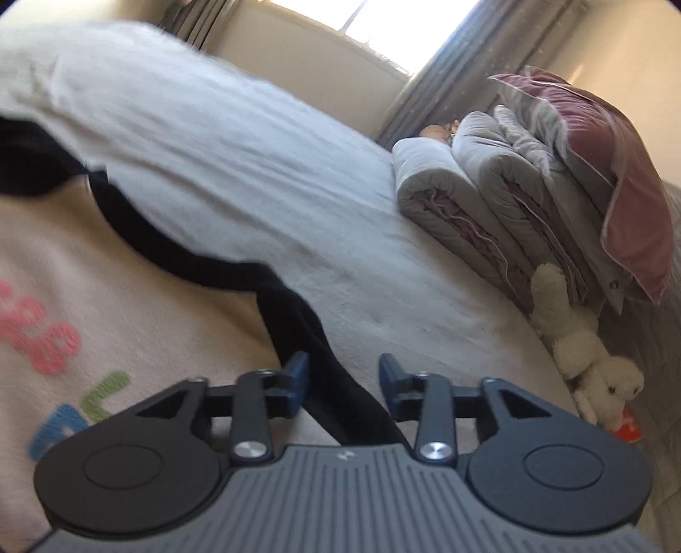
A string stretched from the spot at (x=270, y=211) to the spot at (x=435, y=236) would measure 368 millimeters.
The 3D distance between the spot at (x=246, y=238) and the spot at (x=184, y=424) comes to 192 millimeters.
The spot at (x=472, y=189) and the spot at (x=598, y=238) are 260 millimeters apart.
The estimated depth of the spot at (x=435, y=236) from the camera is 569 millimeters.
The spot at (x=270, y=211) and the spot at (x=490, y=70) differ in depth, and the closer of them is the spot at (x=270, y=211).
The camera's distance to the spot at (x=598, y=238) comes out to 429 millimeters.
